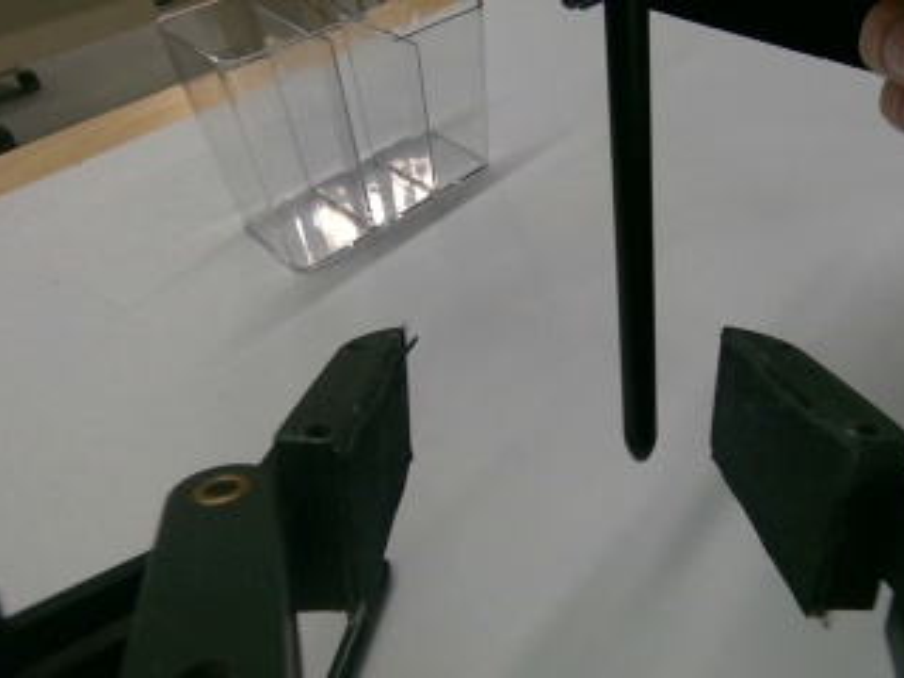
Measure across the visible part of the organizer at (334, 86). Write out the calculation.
True span ≈ 13.7 cm
Opposite edges: (207, 135), (487, 135)
Span in pixels = 487 - 207 = 280 px
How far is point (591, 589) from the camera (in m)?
0.188
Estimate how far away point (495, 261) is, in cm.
29.1
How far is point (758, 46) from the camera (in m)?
0.433
